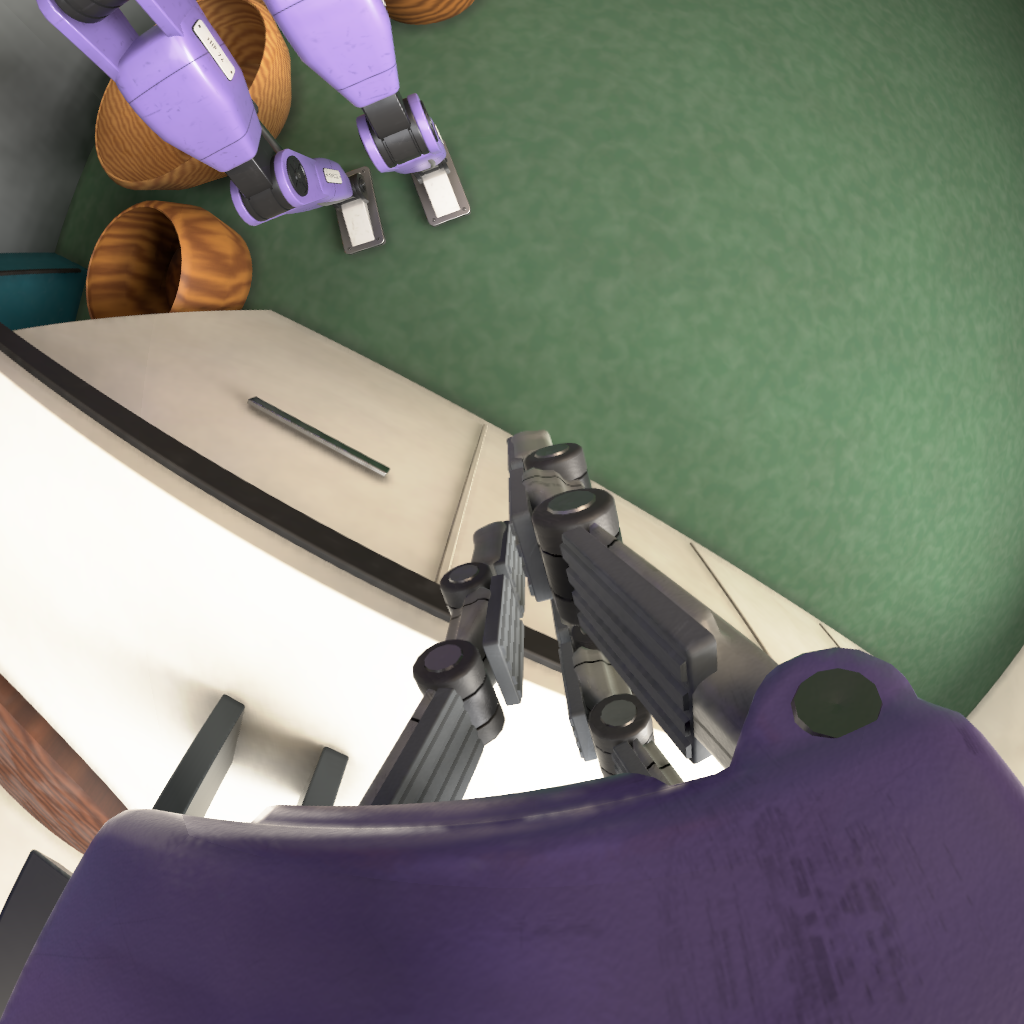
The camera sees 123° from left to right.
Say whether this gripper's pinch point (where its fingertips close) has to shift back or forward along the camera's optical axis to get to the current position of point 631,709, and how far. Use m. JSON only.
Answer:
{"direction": "back", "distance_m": 0.044}

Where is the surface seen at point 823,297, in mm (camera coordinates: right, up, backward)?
(811, 558, -975)

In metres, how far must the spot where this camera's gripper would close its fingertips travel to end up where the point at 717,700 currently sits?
0.105

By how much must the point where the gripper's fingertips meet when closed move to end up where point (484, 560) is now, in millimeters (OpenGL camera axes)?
(-13, 4, 12)

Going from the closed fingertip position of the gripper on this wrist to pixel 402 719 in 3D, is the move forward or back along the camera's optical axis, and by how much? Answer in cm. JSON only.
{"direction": "forward", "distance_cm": 10.8}

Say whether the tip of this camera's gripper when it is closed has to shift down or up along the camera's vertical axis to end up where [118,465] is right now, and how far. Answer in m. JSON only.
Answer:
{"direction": "up", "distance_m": 0.042}

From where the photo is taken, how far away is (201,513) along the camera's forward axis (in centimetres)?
20.9

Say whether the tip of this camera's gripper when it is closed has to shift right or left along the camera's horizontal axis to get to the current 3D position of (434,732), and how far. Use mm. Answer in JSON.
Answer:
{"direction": "left", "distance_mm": 19}

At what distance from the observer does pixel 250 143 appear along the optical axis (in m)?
0.397

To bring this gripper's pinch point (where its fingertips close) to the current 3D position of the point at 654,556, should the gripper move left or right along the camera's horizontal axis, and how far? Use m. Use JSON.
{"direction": "right", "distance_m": 0.269}

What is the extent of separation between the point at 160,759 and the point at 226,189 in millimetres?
1269

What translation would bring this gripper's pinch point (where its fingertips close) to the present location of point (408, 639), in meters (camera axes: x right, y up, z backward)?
(-0.057, -0.047, -0.085)

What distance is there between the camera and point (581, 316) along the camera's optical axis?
1026 millimetres

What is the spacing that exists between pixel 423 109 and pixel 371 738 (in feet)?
2.233

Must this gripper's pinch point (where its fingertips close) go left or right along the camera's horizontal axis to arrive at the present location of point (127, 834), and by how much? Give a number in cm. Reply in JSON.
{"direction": "left", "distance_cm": 4.4}

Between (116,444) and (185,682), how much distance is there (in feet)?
0.523

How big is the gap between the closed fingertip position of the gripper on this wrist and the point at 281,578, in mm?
142

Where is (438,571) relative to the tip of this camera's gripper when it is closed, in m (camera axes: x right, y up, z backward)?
(-0.074, -0.038, -0.295)

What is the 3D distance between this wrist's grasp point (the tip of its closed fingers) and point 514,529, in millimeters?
58

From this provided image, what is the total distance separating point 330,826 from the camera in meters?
0.037
